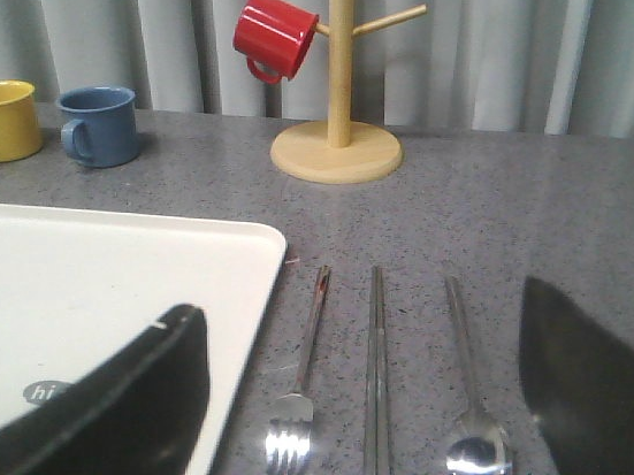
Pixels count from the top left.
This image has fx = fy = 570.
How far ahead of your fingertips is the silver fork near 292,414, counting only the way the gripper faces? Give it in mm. 158 millimetres
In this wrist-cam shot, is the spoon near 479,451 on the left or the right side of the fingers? Right
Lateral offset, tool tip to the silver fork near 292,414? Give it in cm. 4.0 centimetres to the left
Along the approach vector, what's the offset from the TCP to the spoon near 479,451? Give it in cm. 14.5 centimetres
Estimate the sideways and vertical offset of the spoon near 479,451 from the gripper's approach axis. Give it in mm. 63 millimetres to the right and 176 millimetres down
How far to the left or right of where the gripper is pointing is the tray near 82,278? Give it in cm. 21.2 centimetres to the left
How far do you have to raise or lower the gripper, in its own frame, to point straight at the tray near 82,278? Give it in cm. 14.6 centimetres down
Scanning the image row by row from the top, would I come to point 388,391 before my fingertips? No
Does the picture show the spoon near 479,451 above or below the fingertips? Below
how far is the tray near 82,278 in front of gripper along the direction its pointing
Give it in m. 0.279 metres
